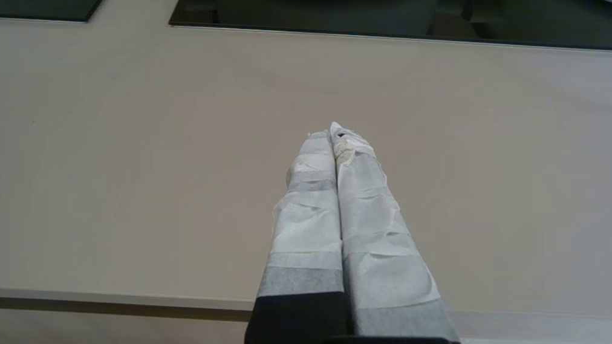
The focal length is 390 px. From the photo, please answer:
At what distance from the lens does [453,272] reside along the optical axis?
249mm

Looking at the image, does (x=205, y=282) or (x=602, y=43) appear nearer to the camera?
(x=205, y=282)

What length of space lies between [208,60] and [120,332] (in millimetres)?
240

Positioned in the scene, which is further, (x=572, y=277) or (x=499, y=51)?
(x=499, y=51)

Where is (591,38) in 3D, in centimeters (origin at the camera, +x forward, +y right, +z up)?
(39.3, 29.2, 13.6)

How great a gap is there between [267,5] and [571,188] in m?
0.329

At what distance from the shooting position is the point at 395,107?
13.07 inches

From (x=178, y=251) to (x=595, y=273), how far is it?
0.886ft

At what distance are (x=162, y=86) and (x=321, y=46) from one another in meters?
0.153

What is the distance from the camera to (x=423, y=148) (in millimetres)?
308

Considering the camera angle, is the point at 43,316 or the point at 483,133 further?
the point at 483,133

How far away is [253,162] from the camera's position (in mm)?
295

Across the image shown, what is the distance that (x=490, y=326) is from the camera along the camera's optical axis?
23.4 centimetres

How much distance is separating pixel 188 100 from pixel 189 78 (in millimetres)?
28

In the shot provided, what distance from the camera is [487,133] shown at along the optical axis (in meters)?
0.318

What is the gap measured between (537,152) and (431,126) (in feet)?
0.277

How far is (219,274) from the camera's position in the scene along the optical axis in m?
0.244

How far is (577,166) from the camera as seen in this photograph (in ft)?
0.989

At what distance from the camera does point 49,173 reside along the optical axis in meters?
0.284

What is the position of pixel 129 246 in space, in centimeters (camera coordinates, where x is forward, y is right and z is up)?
(25.3, -11.5, -4.8)

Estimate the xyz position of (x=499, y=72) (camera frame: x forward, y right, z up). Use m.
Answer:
(0.362, 0.181, 0.094)
